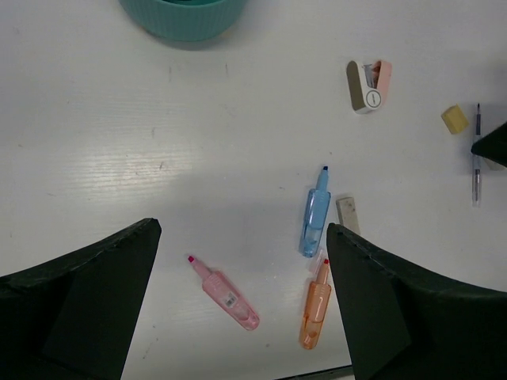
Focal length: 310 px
How long do you think the blue marker located at (319,197) is in centimeters? No need to be exact. Format: JSON
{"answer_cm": 11}
Not the pixel distance, the real one: how far is the thin orange plastic pen located at (319,292) from the blue marker located at (319,197) in centimeters? No need to be exact. Format: JSON
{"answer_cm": 12}
Compared to 1 cm, is the blue marker located at (319,197) wider? Format: JSON
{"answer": true}
